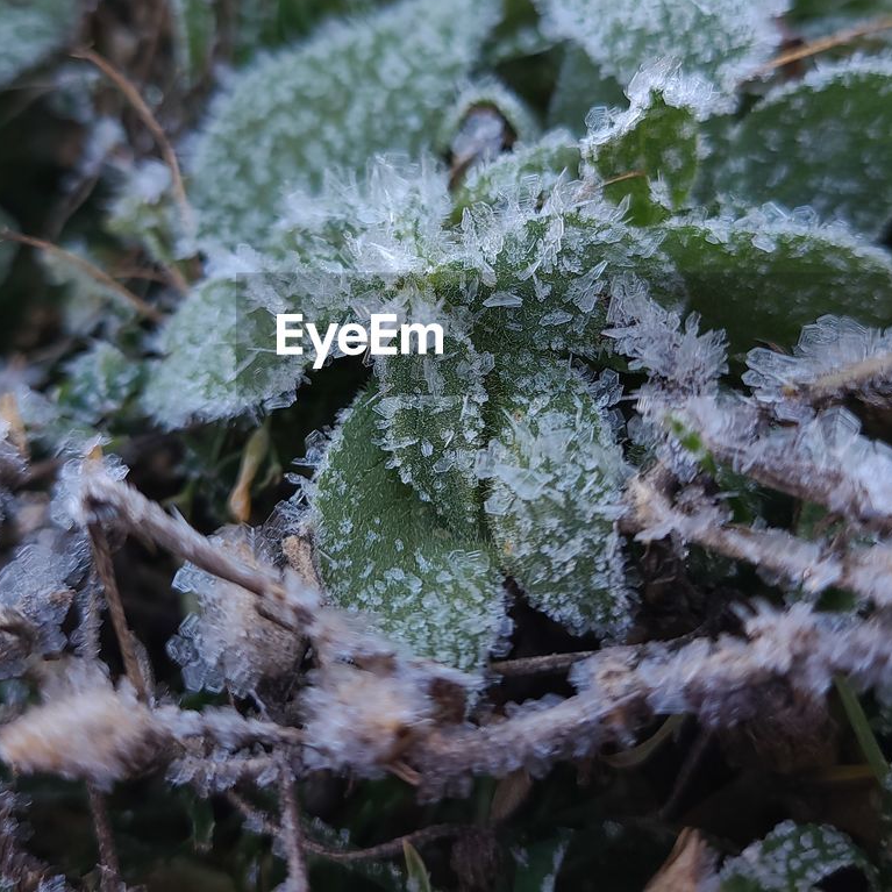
Find the true width of the thin branch near [86, 270].
=> 0.1 centimeters
